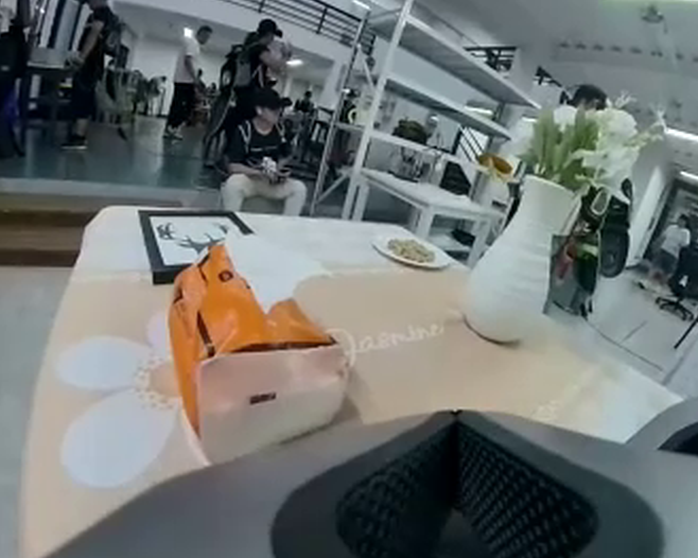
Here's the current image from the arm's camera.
I need to know which is nearer the camera, pixel x=242, y=281 or the plate located at x=410, y=253. The nearer one is pixel x=242, y=281.
Estimate how far from the lens pixel x=408, y=255 is. It's roughly 56 cm from the lens.
Pixel x=353, y=73: more than 400 cm from the lens or not? True or false? False
I'm wondering how far the plate located at x=410, y=253 is from pixel x=561, y=385. Straight line: 35 cm.
what depth is pixel x=586, y=37 at 223 cm.
Based on this photo, what's the distance between pixel x=516, y=7 and pixel x=172, y=202? Close to 367 cm.
Pixel x=516, y=7 is less than 100 cm from camera, true? True or false? False
Which has more distance from the camera: pixel x=561, y=385 or pixel x=172, y=202? Looks like pixel x=172, y=202.
